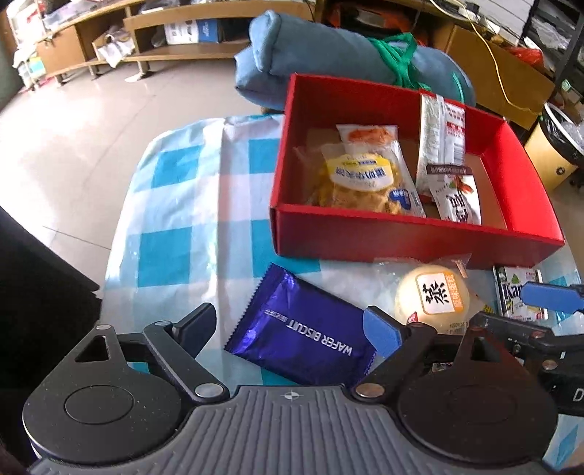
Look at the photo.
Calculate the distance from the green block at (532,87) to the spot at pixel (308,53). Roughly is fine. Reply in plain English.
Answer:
The camera can't see the green block from here.
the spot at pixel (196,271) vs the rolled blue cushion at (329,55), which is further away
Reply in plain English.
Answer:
The rolled blue cushion at (329,55) lies farther out.
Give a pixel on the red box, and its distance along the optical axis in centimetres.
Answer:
(412,234), 18 cm
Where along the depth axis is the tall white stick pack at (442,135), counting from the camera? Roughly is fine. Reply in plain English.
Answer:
It's about 24 cm away.
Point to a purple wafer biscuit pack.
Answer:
(303,329)
